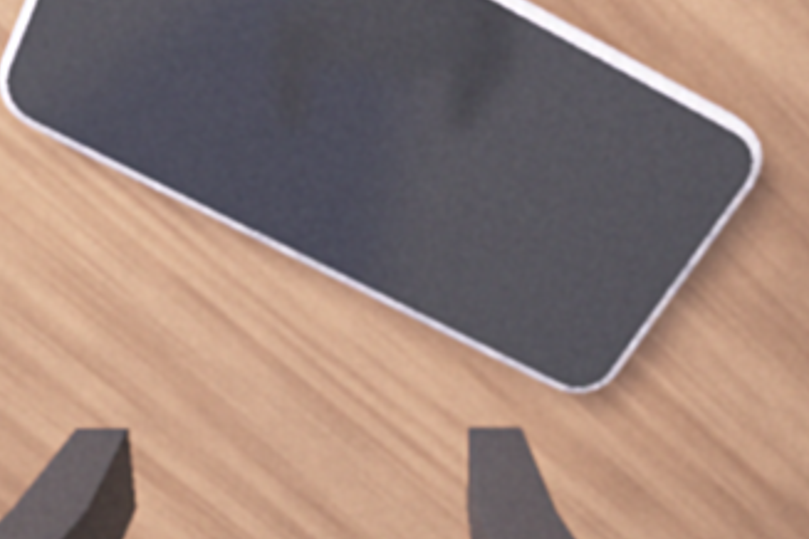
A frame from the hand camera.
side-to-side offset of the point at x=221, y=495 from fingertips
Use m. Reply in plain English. To line the gripper up with the point at x=221, y=495, it needs to move 0.033m left.
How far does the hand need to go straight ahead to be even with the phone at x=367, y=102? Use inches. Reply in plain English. Projected onto the approach axis, the distance from the fingertips to the phone at x=367, y=102 comes to 3.4in.
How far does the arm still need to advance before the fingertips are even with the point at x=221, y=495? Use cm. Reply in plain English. In the gripper's forward direction, the gap from the tips to the point at x=221, y=495 measures 10.2cm.
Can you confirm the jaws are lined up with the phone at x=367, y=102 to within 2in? Yes
